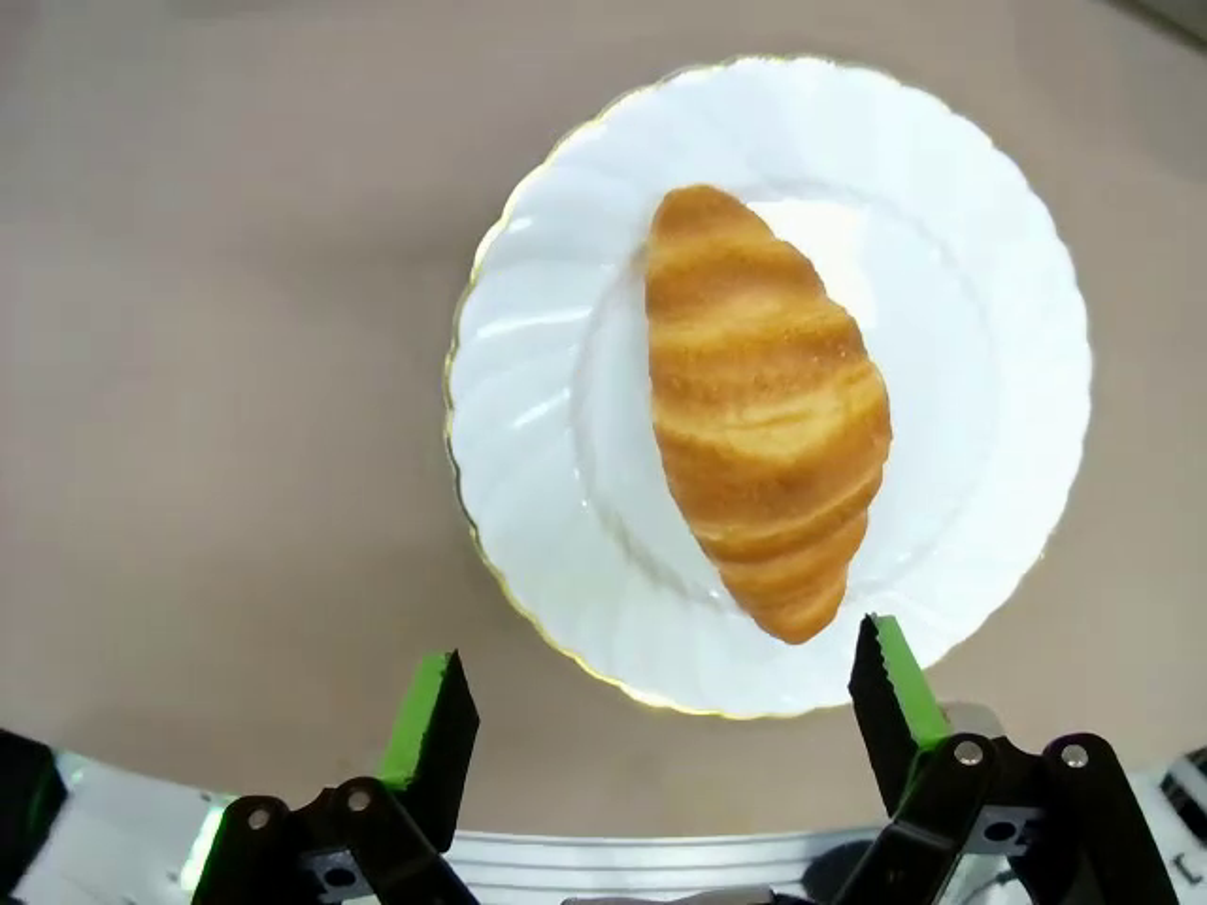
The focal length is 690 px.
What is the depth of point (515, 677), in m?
0.250
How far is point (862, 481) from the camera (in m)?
0.185
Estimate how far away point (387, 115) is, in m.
0.189
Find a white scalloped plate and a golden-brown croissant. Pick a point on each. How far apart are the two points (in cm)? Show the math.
White scalloped plate: at (981, 304), depth ≈ 20.2 cm
Golden-brown croissant: at (764, 406), depth ≈ 17.3 cm
Gap across the image ≈ 9.4 cm
Depth gap = 20.2 - 17.3 = 2.9 cm
Distance = sqrt(gap across the image^2 + depth gap^2) = sqrt(9.4^2 + 2.9^2) = 9.8 cm
